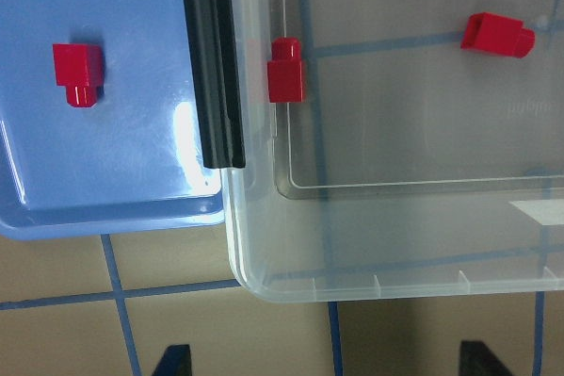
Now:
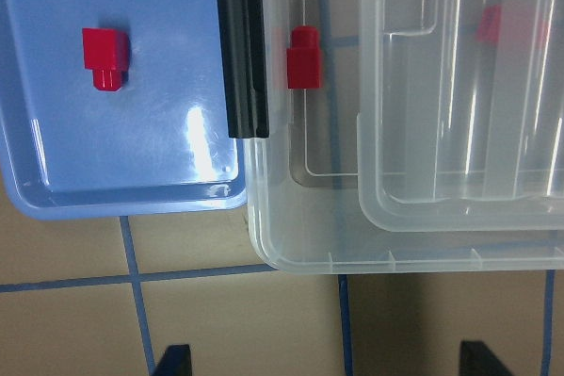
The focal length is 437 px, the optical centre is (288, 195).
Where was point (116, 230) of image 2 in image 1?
[97, 247]
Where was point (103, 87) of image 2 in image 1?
[77, 103]
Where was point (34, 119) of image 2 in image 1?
[7, 136]
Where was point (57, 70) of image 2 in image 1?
[30, 85]
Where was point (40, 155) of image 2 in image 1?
[15, 174]
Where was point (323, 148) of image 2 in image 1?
[307, 160]
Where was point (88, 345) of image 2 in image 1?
[74, 362]
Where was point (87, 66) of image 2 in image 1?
[59, 83]
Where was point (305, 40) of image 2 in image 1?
[286, 53]
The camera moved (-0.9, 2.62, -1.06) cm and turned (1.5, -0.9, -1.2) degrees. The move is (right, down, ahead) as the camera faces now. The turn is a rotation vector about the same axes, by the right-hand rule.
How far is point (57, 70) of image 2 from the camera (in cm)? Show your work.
In image 1: (30, 85)
Lens distortion: small
Without the rotation = (30, 85) rotated by (-1.5, 0.9, 1.2) degrees = (43, 93)
Shift in y = 93 - 70 = 23 px
Pixels from centre = 93 - 195 = -102 px
Depth = (focal length · move down - pixels from centre · move ahead) / shift = (437 · 2.62 - (-102) · (-1.06)) / 23 = (1144.94 - 108.12) / 23 = 1036.82 / 23 = 45.1 cm
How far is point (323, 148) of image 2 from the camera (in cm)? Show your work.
In image 1: (307, 160)
Lens distortion: small
Without the rotation = (307, 160) rotated by (-1.5, 0.9, 1.2) degrees = (314, 172)
Shift in y = 172 - 148 = 24 px
Pixels from centre = 172 - 195 = -23 px
Depth = (focal length · move down - pixels from centre · move ahead) / shift = (437 · 2.62 - (-23) · (-1.06)) / 24 = (1144.94 - 24.38) / 24 = 1120.56 / 24 = 46.7 cm
